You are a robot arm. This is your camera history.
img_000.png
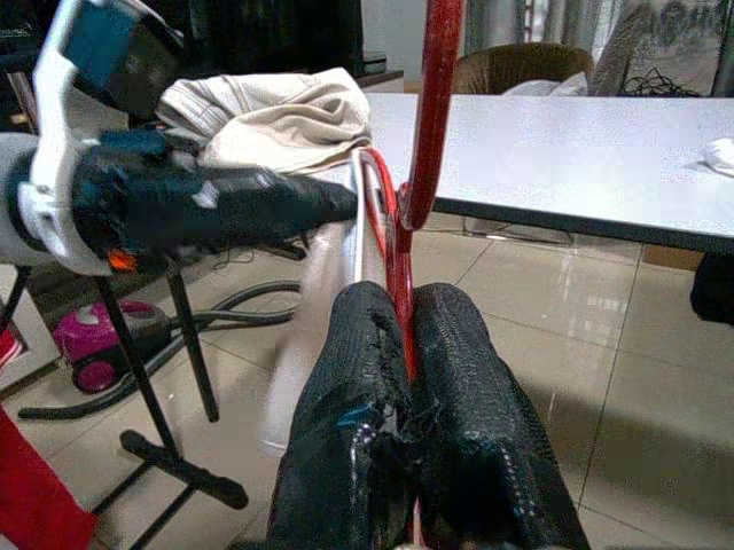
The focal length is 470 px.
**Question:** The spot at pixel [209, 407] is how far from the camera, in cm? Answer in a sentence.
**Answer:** The spot at pixel [209, 407] is at a depth of 115.1 cm.

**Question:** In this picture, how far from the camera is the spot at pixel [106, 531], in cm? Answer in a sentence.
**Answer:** Relative to the camera, the spot at pixel [106, 531] sits at a depth of 94.2 cm.

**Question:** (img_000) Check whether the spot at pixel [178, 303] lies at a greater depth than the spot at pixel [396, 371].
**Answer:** yes

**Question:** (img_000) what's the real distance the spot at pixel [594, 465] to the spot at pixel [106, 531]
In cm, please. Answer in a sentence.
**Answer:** A string stretched from the spot at pixel [594, 465] to the spot at pixel [106, 531] would measure 103.4 cm.

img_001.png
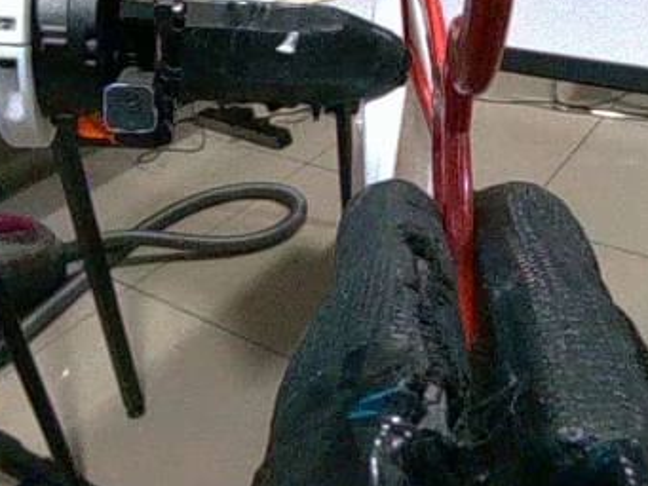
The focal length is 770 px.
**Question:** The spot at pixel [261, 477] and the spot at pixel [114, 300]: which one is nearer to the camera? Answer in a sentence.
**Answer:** Weighing the spot at pixel [261, 477] against the spot at pixel [114, 300] for camera distance, the nearer is the spot at pixel [261, 477].

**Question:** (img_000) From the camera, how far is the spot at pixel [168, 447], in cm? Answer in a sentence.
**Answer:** Looking through the camera, the spot at pixel [168, 447] is about 101.6 cm away.

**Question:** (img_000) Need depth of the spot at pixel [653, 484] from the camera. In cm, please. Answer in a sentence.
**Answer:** The range from the camera to the spot at pixel [653, 484] is 92.4 cm.

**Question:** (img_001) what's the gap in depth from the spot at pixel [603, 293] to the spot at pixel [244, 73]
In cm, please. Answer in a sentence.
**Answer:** The spot at pixel [244, 73] sits deeper in the scene than the spot at pixel [603, 293], by 14.4 cm.

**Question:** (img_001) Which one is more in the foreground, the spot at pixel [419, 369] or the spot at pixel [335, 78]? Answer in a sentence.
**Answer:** Of the spot at pixel [335, 78] and the spot at pixel [419, 369], the one nearer the lens is the spot at pixel [419, 369].

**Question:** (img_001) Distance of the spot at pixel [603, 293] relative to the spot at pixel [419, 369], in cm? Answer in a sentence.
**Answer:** The actual distance between the spot at pixel [419, 369] and the spot at pixel [603, 293] is close to 2.3 cm.

